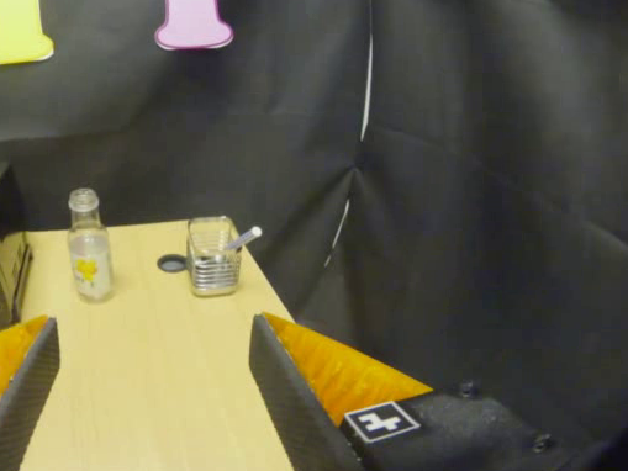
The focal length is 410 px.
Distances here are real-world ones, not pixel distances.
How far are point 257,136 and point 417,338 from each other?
2.225 feet

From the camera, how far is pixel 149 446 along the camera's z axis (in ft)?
1.138

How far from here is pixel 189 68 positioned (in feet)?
2.355

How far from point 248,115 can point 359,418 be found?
2.755ft

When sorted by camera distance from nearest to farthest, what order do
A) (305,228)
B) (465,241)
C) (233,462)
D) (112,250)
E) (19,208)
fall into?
1. (233,462)
2. (19,208)
3. (112,250)
4. (465,241)
5. (305,228)

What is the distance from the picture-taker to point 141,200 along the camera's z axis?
80.9cm

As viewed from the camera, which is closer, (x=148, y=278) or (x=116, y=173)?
(x=148, y=278)

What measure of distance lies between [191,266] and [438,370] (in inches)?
26.56

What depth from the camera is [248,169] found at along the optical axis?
2.969 feet

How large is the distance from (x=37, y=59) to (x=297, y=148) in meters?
0.633

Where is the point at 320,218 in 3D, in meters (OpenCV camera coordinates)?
(0.017, -0.050, 1.098)

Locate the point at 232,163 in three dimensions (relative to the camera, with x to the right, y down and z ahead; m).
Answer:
(-0.183, -0.186, 0.876)

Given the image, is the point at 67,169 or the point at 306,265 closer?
the point at 67,169

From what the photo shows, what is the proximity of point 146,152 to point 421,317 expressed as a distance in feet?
2.539

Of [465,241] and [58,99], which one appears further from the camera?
[465,241]

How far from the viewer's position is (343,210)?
1.123 meters

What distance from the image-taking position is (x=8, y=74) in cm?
52.9

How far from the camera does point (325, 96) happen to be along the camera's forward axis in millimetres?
904

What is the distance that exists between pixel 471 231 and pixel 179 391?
63.6 centimetres

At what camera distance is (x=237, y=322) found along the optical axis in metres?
0.554

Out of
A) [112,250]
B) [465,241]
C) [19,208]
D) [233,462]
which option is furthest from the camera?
[465,241]

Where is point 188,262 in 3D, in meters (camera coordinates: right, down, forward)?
(-0.194, 0.049, 0.600)

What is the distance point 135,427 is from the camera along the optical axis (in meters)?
0.364
